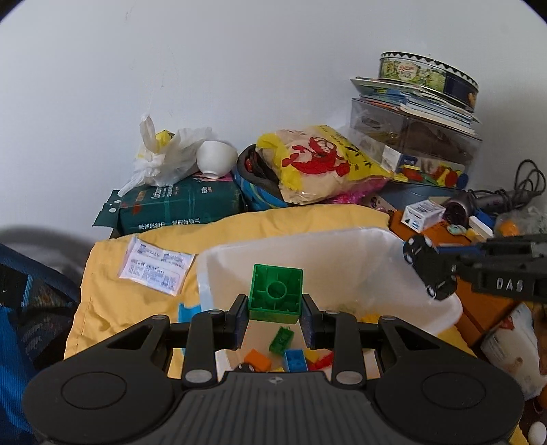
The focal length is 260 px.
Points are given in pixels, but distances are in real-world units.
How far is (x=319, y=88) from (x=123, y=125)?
530mm

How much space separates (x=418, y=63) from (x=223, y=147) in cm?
47.1

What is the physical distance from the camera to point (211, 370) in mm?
64

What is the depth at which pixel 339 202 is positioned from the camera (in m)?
0.55

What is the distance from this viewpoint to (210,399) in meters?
0.05

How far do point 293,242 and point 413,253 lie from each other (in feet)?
0.49

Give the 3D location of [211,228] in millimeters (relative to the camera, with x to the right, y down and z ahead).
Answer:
(-119, -29, 483)

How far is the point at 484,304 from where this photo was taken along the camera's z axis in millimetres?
307

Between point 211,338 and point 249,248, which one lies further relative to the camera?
point 249,248

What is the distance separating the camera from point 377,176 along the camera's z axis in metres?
0.51

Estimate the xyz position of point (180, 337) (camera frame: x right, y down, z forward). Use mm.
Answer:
(-36, 37, 90)

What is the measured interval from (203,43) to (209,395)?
2.217 ft

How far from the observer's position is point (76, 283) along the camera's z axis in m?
0.73

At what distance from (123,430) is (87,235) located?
0.84 m

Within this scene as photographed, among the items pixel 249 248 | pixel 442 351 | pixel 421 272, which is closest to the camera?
pixel 442 351

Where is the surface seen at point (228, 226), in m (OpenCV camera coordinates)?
(-0.085, -0.031, 0.488)

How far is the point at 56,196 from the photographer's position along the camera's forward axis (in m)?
0.55

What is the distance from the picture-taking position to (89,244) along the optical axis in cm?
67.6

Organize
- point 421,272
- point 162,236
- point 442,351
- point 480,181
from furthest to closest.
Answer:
point 480,181 > point 162,236 > point 421,272 > point 442,351

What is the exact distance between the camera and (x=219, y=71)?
51.5cm

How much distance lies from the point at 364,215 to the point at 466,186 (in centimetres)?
36.2

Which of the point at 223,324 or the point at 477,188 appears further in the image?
the point at 477,188
